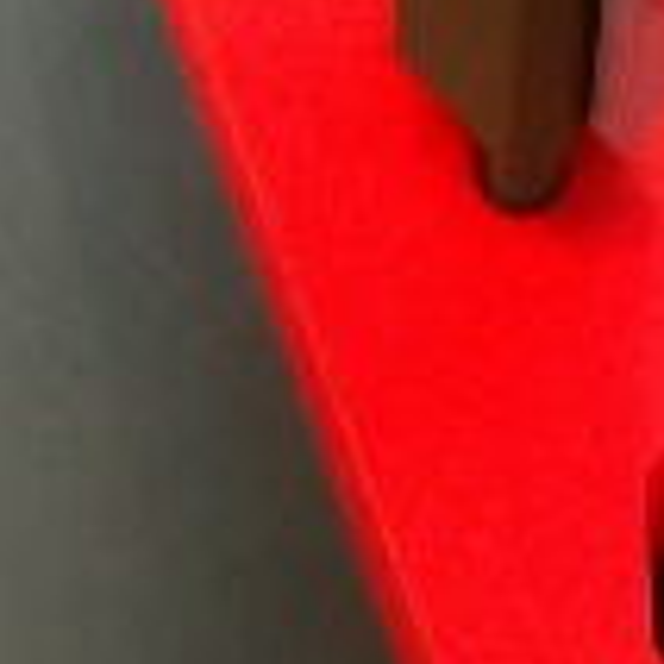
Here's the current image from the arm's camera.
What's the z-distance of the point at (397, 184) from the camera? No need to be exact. About 15 cm
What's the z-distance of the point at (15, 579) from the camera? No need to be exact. About 19 cm
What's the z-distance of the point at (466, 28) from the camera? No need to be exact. About 13 cm
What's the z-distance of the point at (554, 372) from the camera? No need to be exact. About 14 cm
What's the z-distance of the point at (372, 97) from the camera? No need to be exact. About 16 cm
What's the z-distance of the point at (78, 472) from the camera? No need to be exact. About 19 cm
